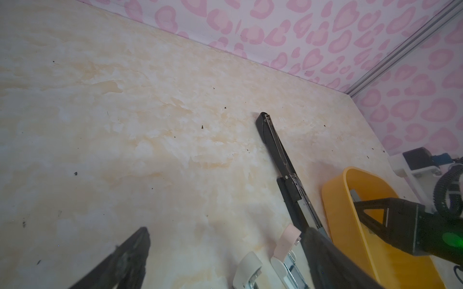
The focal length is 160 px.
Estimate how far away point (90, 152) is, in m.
0.218
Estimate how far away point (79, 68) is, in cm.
27.3
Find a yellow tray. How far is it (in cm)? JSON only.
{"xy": [399, 270], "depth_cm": 30.7}
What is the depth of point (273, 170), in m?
0.328
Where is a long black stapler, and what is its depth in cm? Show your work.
Pixel: (304, 218)
Edge pixels: (277, 183), (296, 174)
Apparent size = sqrt((296 - 277)^2 + (183 - 174)^2) = 21 px
Physical size: about 3.8 cm
Distance = focal length * physical size / apparent size = 160 * 3.8 / 21 = 29.0 cm
